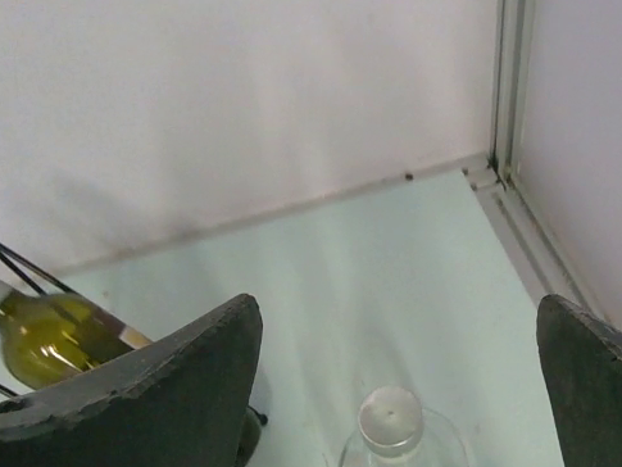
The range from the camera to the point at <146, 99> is 23 in.
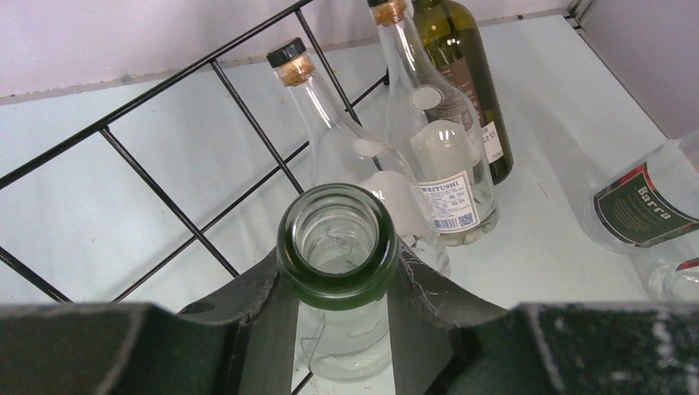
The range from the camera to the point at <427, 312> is 3 in.
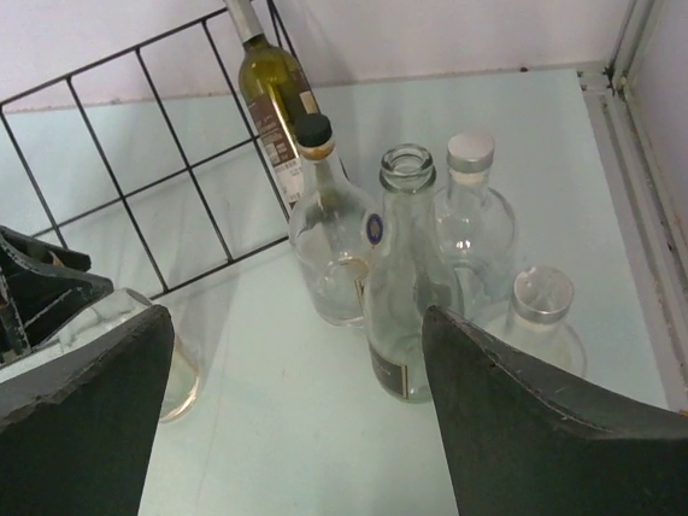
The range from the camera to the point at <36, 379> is 3 in.
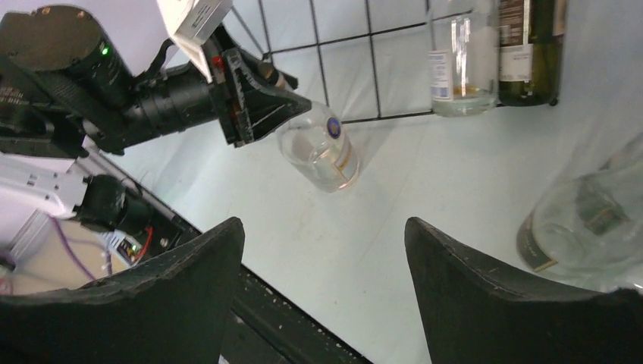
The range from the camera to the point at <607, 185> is 11 in.
